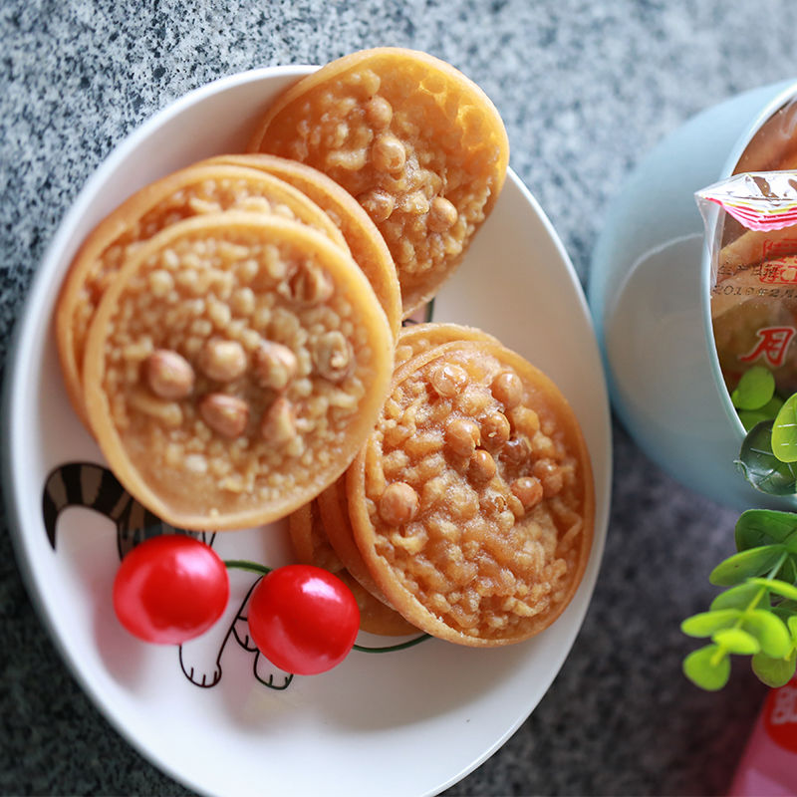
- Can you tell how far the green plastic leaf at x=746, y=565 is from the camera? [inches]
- ~12.6 in.
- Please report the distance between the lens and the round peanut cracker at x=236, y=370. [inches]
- ~11.1 in.
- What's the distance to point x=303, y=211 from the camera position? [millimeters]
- ~298 mm.
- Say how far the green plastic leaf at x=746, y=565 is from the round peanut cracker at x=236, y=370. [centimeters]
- ~13.3 cm.
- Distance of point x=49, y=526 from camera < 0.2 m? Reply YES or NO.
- NO.
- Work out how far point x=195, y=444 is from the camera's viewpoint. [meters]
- ~0.288 m.
